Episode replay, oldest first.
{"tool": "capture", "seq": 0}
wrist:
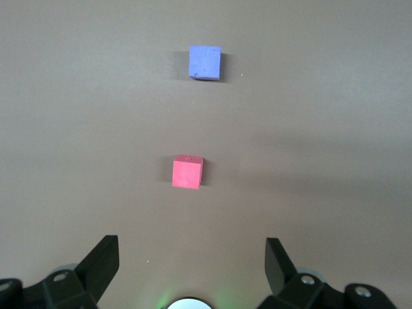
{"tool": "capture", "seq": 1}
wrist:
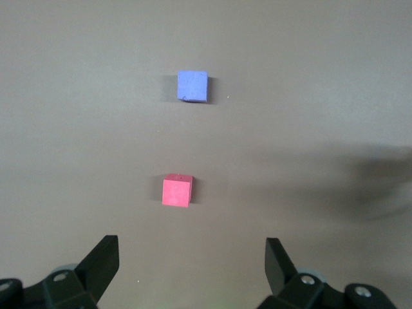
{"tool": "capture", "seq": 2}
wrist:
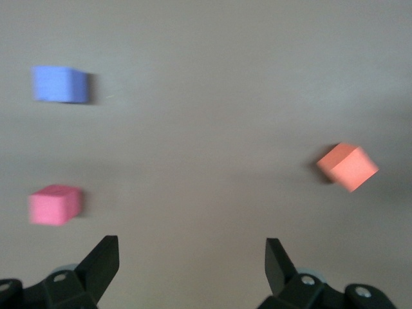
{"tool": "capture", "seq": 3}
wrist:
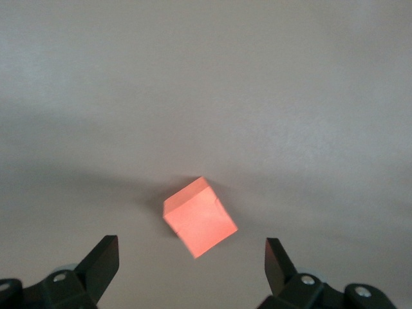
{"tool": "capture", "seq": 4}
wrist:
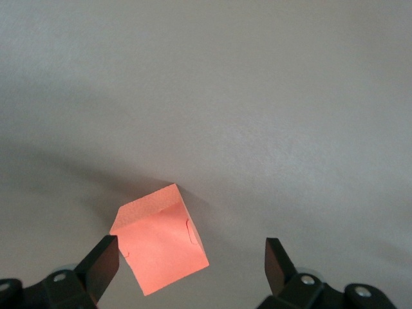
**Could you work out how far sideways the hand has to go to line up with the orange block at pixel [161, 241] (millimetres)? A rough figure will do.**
left by 26

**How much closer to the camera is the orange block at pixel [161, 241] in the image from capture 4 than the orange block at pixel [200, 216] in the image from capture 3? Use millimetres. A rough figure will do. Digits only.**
78

